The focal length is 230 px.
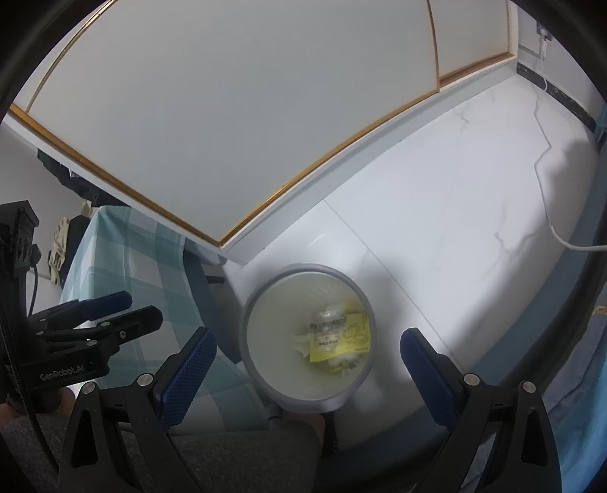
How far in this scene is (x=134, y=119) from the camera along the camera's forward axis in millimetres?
232

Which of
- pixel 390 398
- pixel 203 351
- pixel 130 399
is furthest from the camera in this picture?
pixel 390 398

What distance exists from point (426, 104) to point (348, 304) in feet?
2.023

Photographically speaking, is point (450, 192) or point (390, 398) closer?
point (390, 398)

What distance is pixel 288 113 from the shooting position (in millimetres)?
383

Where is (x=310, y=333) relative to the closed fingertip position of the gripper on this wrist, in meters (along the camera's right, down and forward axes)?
(0.000, 0.108, 0.340)

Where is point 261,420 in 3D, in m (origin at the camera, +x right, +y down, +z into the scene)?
(-0.076, 0.248, 0.304)

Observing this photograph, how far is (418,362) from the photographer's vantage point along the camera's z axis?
87mm

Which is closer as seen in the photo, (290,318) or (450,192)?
(290,318)

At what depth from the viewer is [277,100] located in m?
0.348

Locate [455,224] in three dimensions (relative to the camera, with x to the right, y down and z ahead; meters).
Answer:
(0.345, -0.093, 0.472)

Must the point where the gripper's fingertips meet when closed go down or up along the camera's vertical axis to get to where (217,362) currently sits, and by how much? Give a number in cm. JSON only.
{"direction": "down", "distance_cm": 12.6}

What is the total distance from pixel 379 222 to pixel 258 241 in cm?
31.5

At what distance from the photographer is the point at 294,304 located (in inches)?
16.70

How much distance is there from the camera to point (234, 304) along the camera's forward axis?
63.3cm

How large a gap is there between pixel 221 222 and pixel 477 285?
593 mm

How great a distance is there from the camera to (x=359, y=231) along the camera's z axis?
56.0 centimetres

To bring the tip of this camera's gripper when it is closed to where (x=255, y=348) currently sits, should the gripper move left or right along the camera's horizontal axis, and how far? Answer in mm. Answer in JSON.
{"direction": "left", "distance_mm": 84}

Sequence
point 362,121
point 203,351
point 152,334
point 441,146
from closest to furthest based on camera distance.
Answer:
point 203,351 < point 152,334 < point 362,121 < point 441,146

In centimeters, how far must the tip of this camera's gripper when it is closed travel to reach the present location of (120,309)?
18.7

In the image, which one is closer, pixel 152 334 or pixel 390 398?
pixel 152 334

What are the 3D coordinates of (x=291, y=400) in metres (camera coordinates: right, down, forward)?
(-0.024, 0.185, 0.278)

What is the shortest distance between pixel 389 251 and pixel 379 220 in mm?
86

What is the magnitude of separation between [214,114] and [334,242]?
399mm

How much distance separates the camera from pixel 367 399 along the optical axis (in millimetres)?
434

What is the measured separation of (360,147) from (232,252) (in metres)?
0.433

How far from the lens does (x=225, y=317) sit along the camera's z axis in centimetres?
63.1
